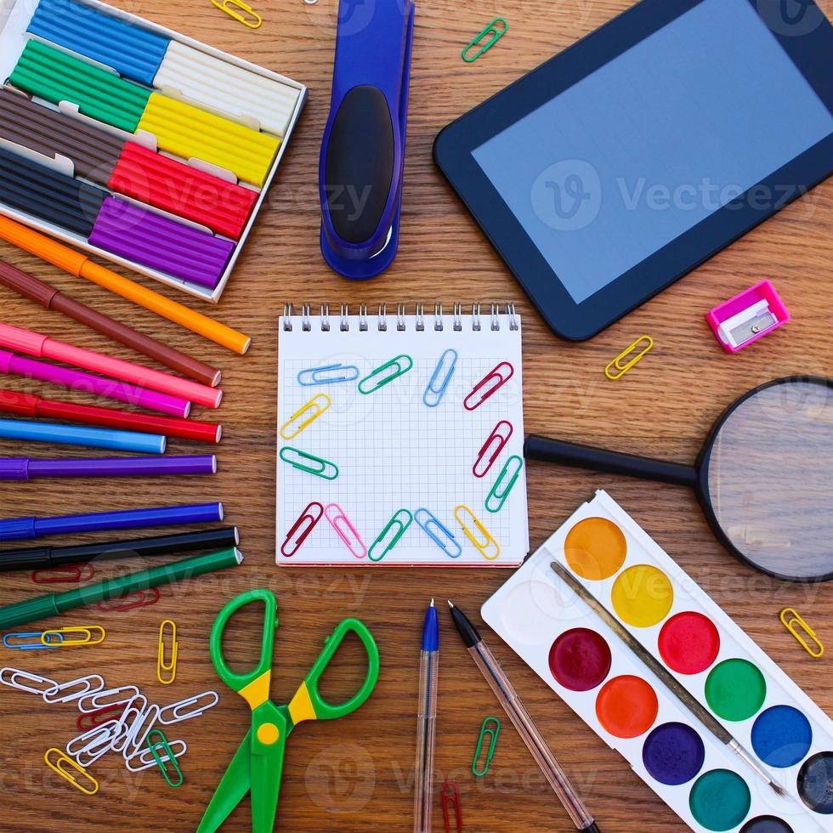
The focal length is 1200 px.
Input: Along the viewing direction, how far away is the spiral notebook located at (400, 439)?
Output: 20.2 inches
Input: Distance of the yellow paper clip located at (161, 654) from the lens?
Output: 20.0 inches
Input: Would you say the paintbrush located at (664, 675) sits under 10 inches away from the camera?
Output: No
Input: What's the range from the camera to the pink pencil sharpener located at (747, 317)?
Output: 20.2 inches
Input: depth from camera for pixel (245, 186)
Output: 20.2 inches
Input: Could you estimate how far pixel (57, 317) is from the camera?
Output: 20.5 inches
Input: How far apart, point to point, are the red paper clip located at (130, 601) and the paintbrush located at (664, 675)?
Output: 9.0 inches
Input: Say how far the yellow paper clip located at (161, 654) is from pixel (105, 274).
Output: 6.4 inches
